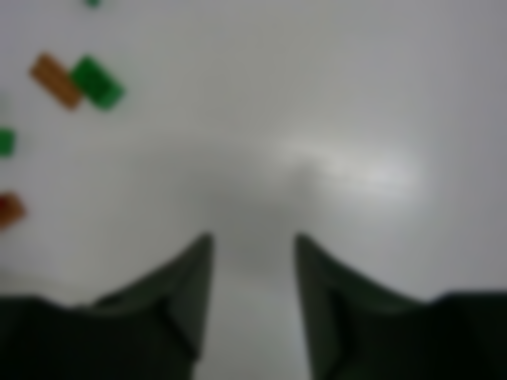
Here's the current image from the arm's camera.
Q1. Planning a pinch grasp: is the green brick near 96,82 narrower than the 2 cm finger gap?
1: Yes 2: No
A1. 2

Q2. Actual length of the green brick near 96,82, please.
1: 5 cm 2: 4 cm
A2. 1

